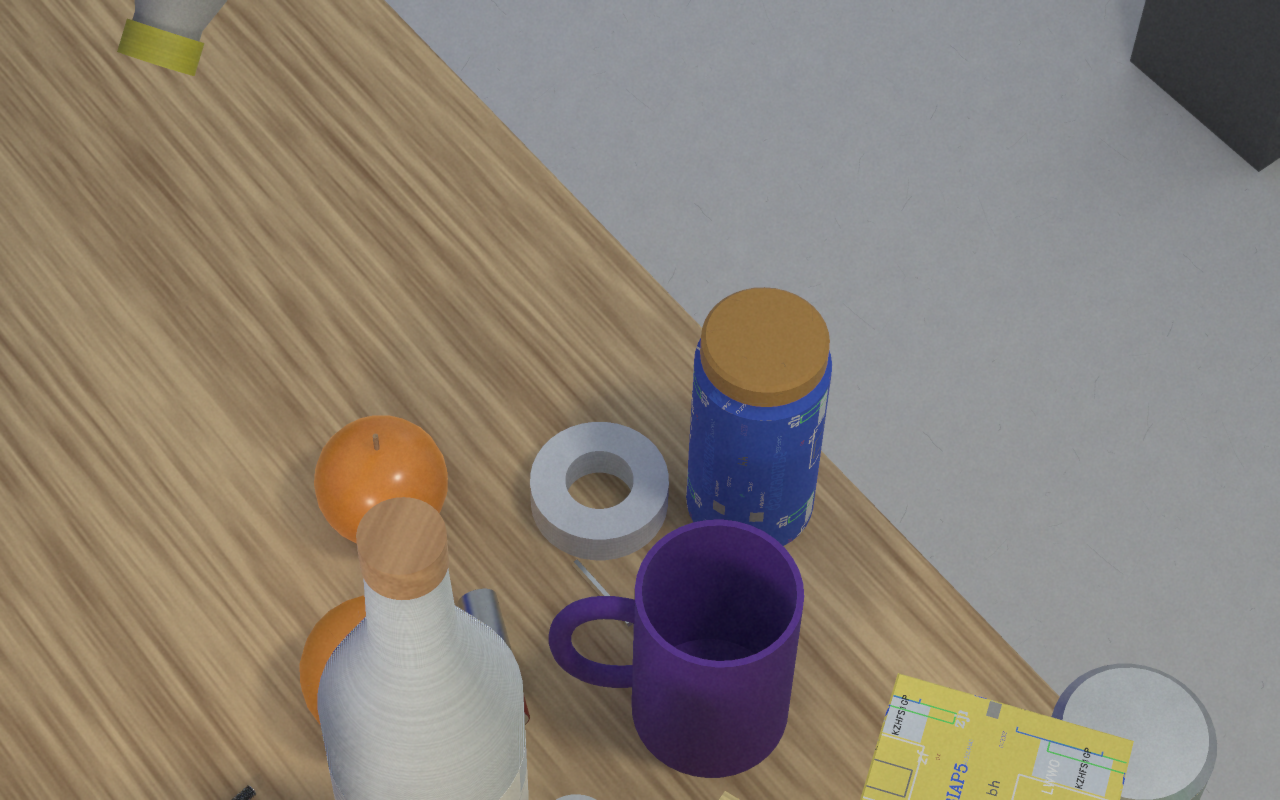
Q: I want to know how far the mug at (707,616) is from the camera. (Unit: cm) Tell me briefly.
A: Roughly 115.4 centimetres from the viewpoint.
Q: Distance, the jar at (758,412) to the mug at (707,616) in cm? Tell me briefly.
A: approx 10.8 centimetres
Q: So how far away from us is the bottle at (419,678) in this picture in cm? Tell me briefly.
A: Looks like 90.2 centimetres.
